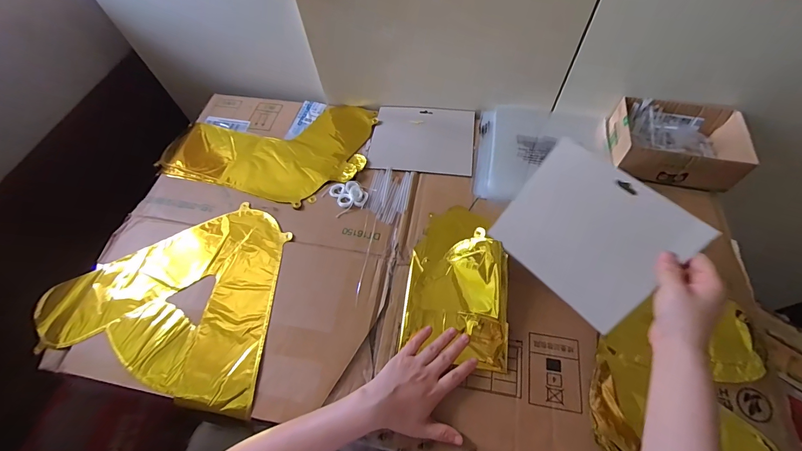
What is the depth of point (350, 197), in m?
0.59
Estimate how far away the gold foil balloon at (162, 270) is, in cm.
53.3
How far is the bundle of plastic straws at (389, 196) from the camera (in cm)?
60.0
